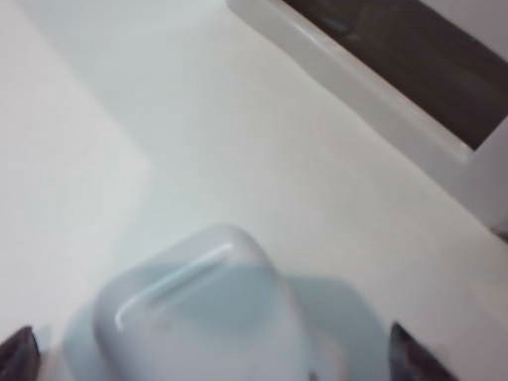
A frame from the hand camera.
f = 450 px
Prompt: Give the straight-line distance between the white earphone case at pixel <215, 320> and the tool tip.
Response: 0.6 cm.

